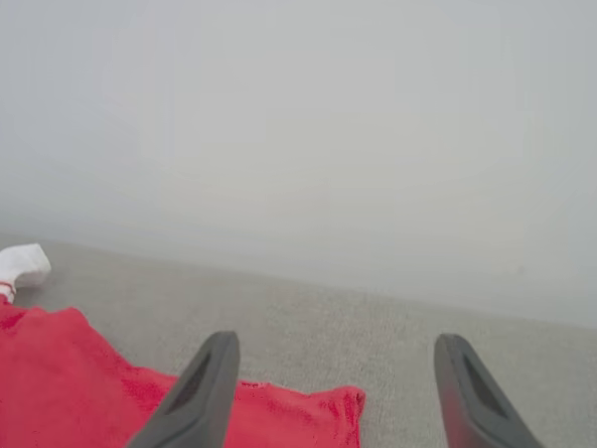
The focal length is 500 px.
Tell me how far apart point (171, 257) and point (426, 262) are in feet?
0.993

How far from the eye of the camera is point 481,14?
417 millimetres

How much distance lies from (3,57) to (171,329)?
38.2cm

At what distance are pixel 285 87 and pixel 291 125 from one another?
3.7 centimetres

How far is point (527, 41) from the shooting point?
1.369ft

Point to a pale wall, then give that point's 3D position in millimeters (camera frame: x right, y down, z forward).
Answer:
(290, 50), at (-7, -158, 470)

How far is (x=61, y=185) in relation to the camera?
0.605m

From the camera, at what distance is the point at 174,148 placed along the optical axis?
547mm

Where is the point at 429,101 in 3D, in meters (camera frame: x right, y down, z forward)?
(0.121, -0.112, 0.460)

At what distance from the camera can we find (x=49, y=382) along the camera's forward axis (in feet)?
0.952

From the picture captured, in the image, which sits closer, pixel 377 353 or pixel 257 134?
pixel 377 353

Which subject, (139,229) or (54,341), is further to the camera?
(139,229)

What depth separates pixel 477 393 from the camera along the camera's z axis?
0.285 feet

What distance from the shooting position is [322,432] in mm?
263

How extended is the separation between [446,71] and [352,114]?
93 mm

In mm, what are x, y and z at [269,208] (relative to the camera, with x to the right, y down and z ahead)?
(-31, -16, 551)

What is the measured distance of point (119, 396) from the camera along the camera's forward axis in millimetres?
288

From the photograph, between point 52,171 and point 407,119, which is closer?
point 407,119
